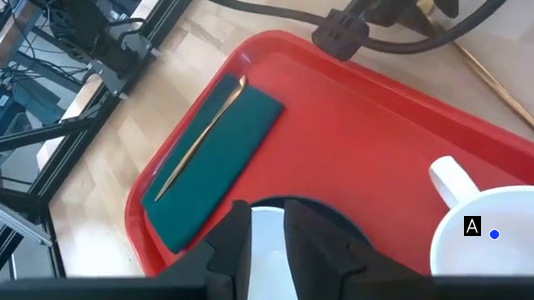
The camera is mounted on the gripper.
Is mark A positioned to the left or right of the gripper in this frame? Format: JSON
{"estimate": "right"}
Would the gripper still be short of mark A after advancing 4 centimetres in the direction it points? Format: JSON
{"estimate": true}
